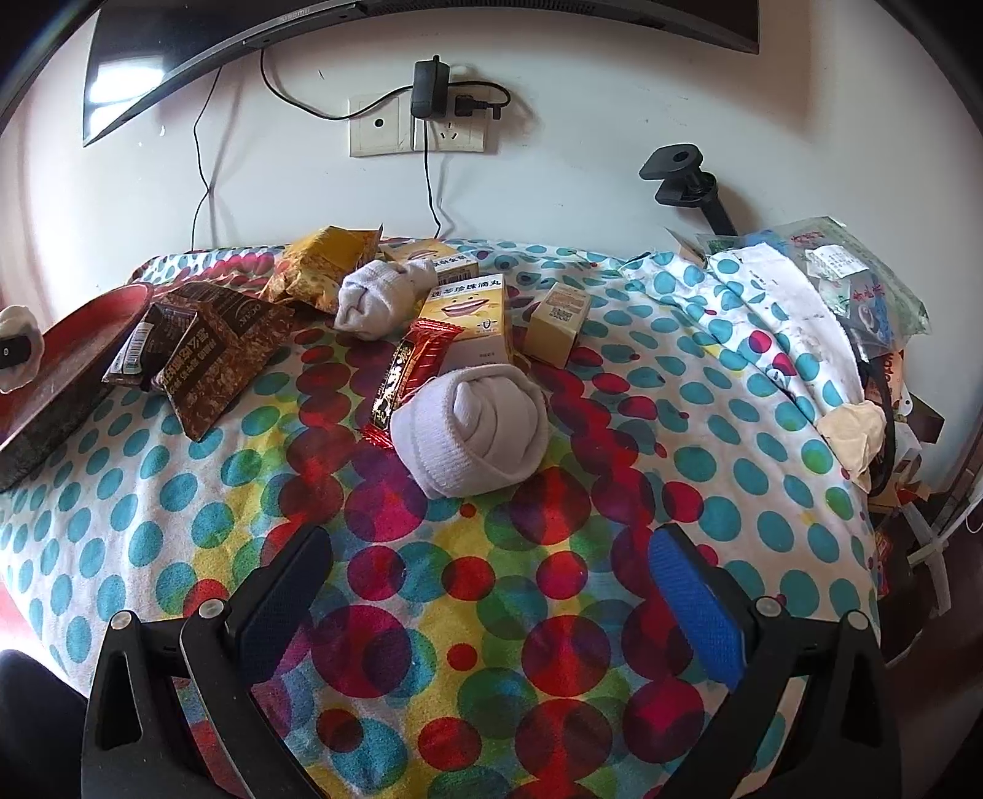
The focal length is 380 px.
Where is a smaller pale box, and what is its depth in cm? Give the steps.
Location: (556, 325)
Edges: (531, 313), (578, 333)
Apparent size = sqrt((578 - 531)^2 + (333 - 313)^2) = 51 px
Actual size: about 2.9 cm
Depth = focal length * actual size / apparent size = 380 * 2.9 / 51 = 21.6 cm
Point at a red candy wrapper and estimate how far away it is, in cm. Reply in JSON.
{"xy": [411, 375], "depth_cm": 16.1}
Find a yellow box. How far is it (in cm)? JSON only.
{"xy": [476, 320], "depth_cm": 19.0}
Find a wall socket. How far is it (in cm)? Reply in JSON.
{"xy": [418, 125], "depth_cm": 34.1}
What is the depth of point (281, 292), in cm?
25.1
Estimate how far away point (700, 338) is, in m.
0.27
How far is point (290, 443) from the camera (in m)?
0.17
